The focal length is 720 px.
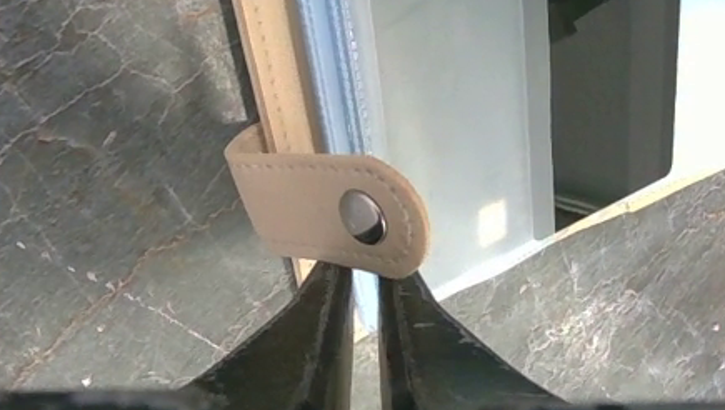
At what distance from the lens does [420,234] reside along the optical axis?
110 mm

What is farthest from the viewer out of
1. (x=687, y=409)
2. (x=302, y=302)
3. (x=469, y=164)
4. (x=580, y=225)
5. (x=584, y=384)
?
(x=584, y=384)

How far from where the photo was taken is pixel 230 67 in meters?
0.142

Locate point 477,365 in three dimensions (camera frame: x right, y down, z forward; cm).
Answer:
(1.3, 1.9, 8.5)

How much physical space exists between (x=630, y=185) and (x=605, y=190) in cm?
1.0

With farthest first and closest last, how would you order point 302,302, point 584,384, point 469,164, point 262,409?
1. point 584,384
2. point 469,164
3. point 302,302
4. point 262,409

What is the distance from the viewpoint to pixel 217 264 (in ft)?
0.519

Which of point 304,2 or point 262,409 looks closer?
point 262,409

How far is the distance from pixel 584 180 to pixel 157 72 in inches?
4.48

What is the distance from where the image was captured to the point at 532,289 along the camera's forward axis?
0.697 feet

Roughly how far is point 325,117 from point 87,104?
0.147ft

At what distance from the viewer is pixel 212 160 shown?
148 millimetres

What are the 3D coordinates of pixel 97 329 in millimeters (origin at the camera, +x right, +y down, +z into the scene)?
(-55, 25, 150)

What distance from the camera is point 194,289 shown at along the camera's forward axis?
15.8cm

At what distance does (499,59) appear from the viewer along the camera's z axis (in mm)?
162

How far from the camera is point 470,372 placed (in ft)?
0.270

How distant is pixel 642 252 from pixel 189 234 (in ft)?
0.493

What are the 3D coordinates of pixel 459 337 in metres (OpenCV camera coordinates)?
(0.013, 0.017, 0.095)

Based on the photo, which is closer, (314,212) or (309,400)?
(309,400)

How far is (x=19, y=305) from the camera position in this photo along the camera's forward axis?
141 mm

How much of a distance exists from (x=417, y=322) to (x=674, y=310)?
18.6cm

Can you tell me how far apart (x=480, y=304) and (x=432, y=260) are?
0.038 metres

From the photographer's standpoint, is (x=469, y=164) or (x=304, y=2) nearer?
(x=304, y=2)
